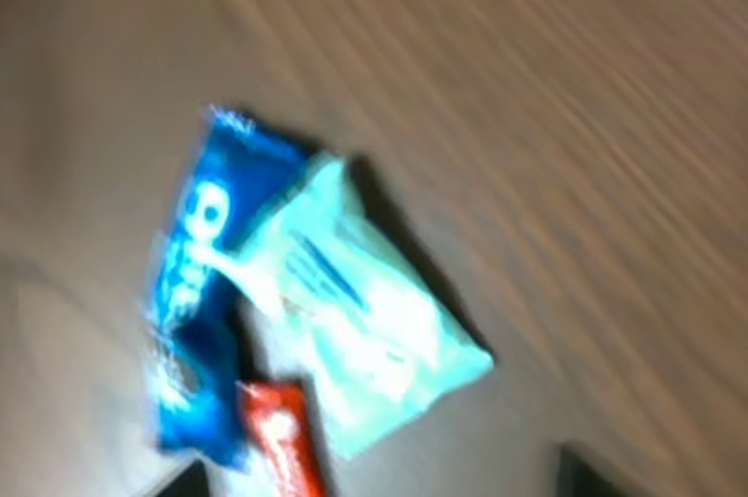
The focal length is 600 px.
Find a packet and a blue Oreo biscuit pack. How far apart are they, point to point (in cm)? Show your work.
Packet: pixel (320, 269), depth ≈ 28.7 cm
Blue Oreo biscuit pack: pixel (249, 169), depth ≈ 30.5 cm
Offset in the image plane ≈ 6.3 cm
Depth offset = 30.5 − 28.7 = 1.8 cm
Distance = √(offset in the image plane² + depth offset²) = √(6.3² + 1.8²) = 6.6 cm
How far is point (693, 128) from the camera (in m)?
0.263
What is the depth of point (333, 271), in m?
0.286
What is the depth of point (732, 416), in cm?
26.7
